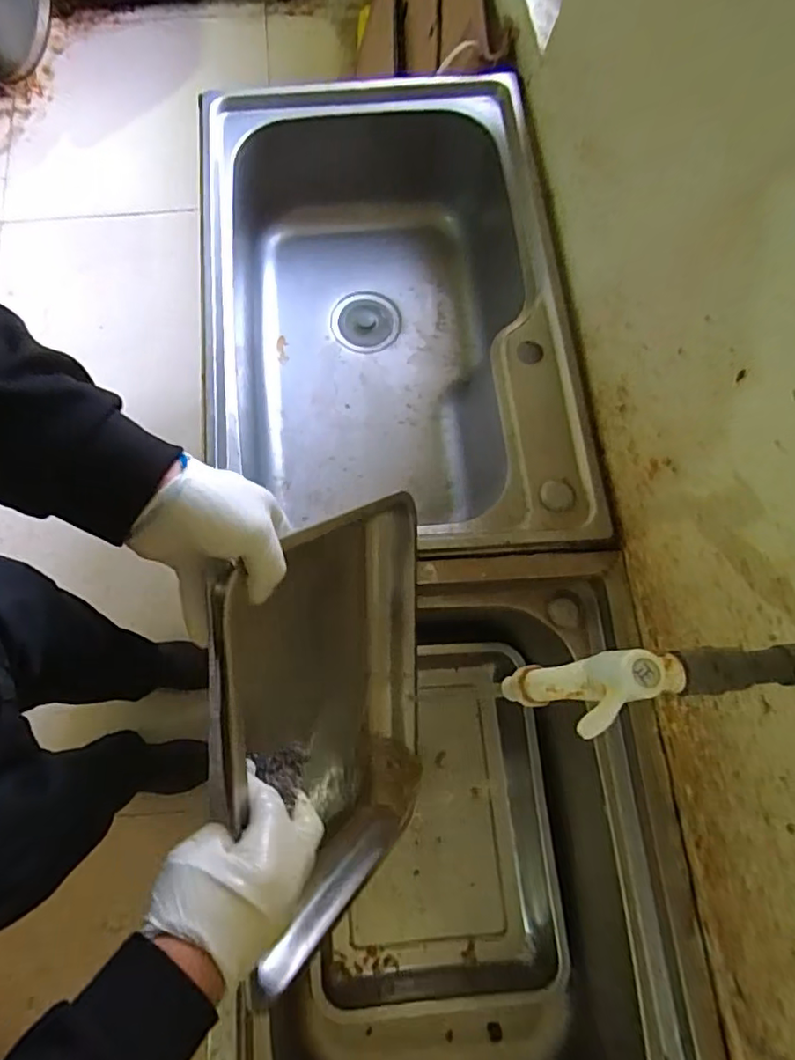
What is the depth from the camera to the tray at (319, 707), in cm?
54.3
